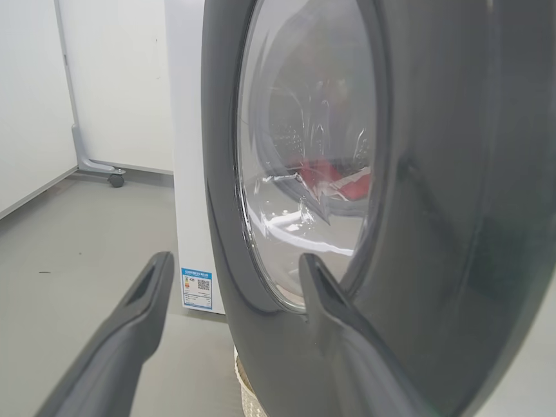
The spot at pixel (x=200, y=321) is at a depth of 62.9 cm.
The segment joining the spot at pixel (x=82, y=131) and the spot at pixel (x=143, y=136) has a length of 23.1 cm.
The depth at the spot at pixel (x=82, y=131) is 102.7 cm.
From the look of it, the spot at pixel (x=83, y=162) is 107.7 cm from the camera.
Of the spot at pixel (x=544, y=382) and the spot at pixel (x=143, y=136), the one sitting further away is the spot at pixel (x=143, y=136).
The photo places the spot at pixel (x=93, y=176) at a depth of 116.1 cm.
